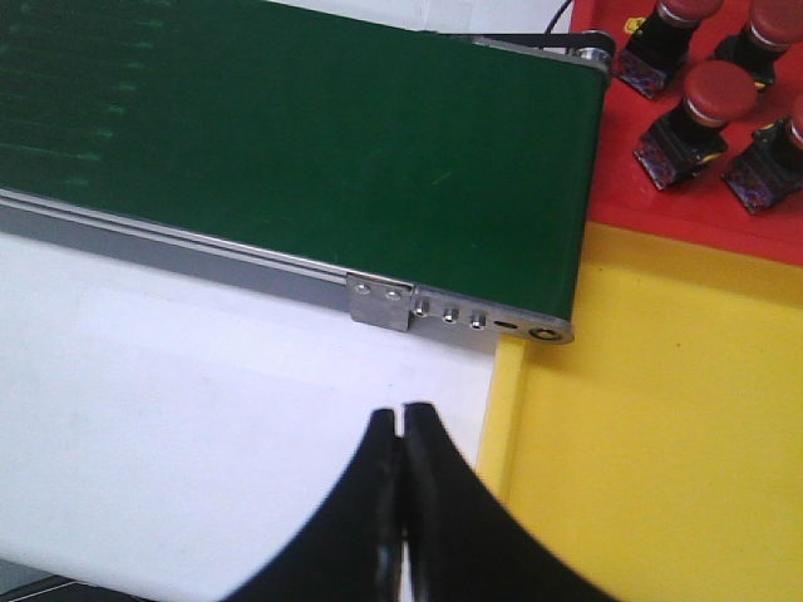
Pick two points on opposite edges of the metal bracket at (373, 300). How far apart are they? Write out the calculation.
Physical span: about 3.2 cm
Endpoints: (349, 295), (409, 309)
Apparent span = sqrt((409 - 349)^2 + (309 - 295)^2) = 62 px
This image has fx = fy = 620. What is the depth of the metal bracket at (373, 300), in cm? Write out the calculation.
Depth = focal length * physical span / apparent span = 620 * 3.2 / 62 = 32.0 cm
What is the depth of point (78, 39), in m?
0.344
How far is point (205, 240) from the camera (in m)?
0.304
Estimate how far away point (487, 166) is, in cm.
32.2
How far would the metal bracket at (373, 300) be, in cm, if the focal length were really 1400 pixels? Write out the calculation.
Depth = focal length * physical span / apparent span = 1400 * 3.2 / 62 = 72.3 cm
